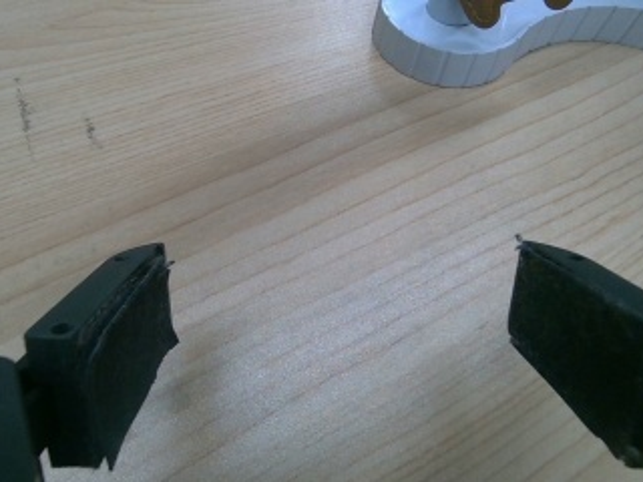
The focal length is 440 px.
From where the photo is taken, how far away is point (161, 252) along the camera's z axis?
0.089 meters

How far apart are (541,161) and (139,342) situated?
0.478 feet

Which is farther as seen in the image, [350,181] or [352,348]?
[350,181]

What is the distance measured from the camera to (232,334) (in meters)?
0.120

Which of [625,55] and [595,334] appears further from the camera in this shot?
[625,55]

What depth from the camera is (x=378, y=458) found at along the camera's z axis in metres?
0.109

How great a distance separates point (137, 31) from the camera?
176 mm

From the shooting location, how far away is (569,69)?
184 millimetres

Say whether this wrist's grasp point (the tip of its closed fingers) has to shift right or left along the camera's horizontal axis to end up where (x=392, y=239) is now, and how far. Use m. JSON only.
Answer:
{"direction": "right", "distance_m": 0.019}

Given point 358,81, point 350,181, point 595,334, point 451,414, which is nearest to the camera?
point 595,334

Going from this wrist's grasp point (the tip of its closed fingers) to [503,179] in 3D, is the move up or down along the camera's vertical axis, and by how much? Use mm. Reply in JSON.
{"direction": "up", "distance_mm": 28}

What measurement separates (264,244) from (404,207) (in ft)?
0.157

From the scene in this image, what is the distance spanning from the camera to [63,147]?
14.5cm

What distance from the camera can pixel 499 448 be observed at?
0.113m

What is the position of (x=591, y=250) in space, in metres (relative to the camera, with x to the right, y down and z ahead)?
(0.085, 0.003, 0.143)

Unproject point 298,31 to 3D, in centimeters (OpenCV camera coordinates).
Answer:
(-1.0, -8.9, 18.3)

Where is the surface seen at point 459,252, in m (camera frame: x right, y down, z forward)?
(0.043, 0.003, 0.139)

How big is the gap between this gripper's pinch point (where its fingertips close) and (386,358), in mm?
31

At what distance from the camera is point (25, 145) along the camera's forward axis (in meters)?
0.144

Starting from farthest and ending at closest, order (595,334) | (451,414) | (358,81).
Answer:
(358,81) > (451,414) > (595,334)

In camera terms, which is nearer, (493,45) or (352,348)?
(352,348)

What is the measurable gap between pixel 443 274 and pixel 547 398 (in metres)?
0.042

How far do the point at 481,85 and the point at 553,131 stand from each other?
3.2 centimetres

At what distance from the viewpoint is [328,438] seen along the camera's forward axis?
0.360ft

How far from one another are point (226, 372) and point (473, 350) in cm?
6.9

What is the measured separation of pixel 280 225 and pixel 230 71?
73mm

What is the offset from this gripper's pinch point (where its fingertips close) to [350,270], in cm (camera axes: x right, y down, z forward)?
(0.6, 0.2, 2.0)
